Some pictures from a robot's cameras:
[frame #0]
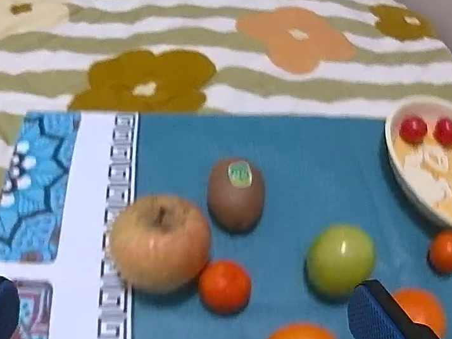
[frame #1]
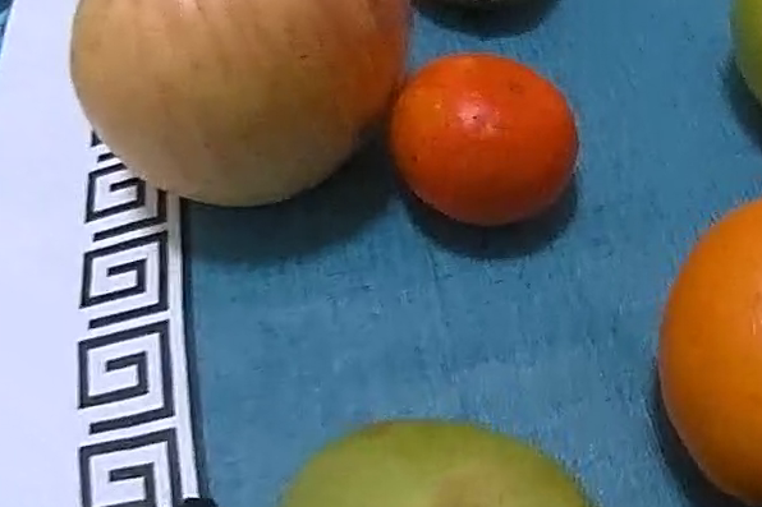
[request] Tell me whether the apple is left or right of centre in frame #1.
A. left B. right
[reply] A. left
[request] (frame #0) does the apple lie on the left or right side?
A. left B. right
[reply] A. left
